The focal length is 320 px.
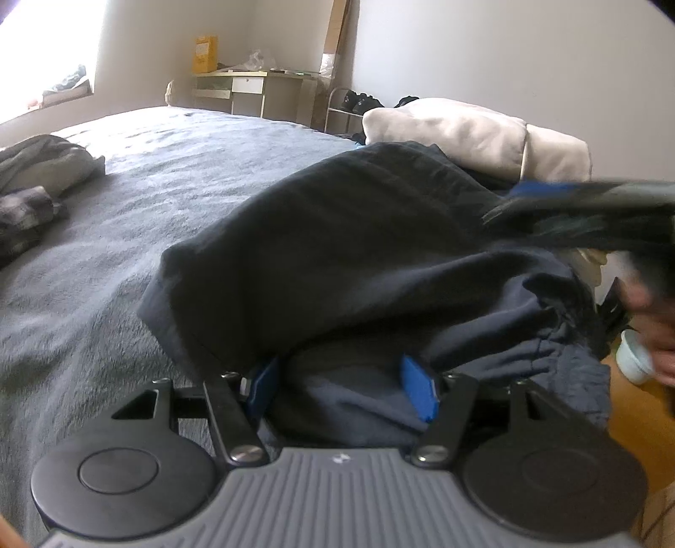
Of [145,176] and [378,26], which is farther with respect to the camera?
[378,26]

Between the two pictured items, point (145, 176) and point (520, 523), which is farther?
point (145, 176)

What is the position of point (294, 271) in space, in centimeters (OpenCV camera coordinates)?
(-2.3, -0.9, 14.8)

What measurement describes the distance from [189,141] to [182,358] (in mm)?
509

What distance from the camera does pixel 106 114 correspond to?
134.7 cm

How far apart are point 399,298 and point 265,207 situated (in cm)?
7.8

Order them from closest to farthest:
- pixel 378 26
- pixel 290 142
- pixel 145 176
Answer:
pixel 145 176 → pixel 290 142 → pixel 378 26

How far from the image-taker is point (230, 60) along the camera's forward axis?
174.7 centimetres

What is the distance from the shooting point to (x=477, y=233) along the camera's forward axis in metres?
0.198

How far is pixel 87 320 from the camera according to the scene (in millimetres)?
140

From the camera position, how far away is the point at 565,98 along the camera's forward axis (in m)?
1.001

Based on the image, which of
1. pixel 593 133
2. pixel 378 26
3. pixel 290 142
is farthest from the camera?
pixel 378 26

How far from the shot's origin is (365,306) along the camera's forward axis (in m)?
0.142

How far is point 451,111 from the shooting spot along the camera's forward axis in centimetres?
29.7

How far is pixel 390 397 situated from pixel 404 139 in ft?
0.909

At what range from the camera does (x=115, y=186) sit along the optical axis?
29.1cm

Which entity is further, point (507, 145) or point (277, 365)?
point (507, 145)

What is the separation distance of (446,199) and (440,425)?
0.562 feet

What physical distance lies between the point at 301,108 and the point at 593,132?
1.607 m

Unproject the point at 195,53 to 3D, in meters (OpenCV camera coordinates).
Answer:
(-0.979, -1.583, 1.500)

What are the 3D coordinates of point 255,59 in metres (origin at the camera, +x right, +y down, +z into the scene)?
(-0.520, -1.385, 1.476)

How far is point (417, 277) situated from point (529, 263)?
0.252 ft

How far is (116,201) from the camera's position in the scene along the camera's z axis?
0.851 ft
